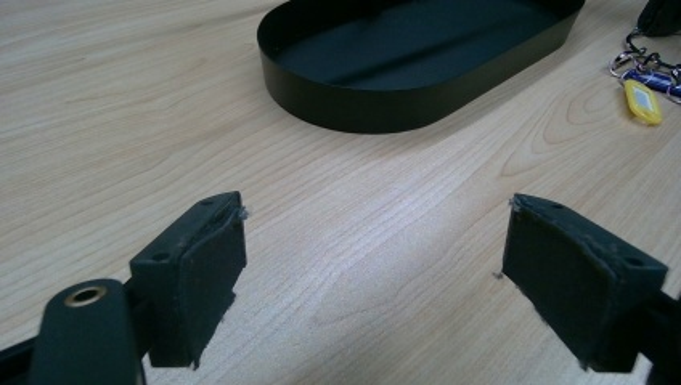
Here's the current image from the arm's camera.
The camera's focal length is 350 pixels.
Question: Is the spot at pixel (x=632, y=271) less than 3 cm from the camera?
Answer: No.

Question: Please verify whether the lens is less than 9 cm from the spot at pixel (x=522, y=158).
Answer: No.

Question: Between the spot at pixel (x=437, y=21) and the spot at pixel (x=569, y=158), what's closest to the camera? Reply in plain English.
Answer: Of the spot at pixel (x=437, y=21) and the spot at pixel (x=569, y=158), the shallower in depth is the spot at pixel (x=569, y=158).

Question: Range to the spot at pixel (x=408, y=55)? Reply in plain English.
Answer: The spot at pixel (x=408, y=55) is at a depth of 28 cm.

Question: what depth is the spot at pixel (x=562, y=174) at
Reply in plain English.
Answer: The distance from the camera to the spot at pixel (x=562, y=174) is 20 cm.

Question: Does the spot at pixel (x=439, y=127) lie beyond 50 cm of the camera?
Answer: No.

